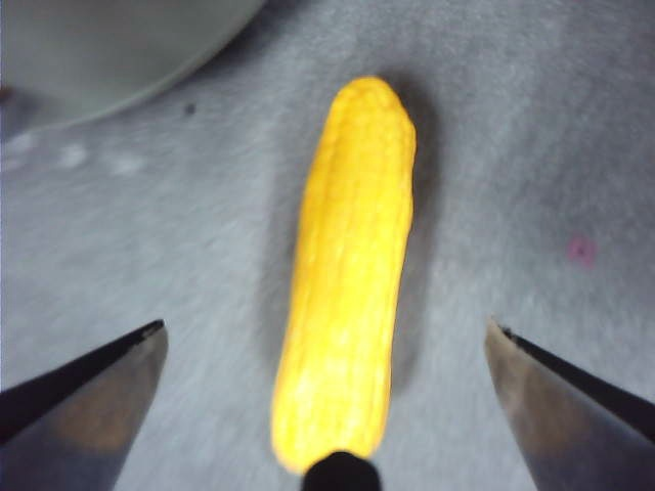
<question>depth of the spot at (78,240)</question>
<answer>approximately 0.197m</answer>
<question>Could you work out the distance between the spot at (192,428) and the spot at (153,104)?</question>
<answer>approximately 0.136m</answer>
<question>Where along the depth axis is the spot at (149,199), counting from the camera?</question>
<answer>approximately 0.191m</answer>
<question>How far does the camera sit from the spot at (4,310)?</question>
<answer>approximately 0.205m</answer>
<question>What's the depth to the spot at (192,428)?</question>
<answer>approximately 0.199m</answer>
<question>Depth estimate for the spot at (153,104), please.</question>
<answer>approximately 0.187m</answer>
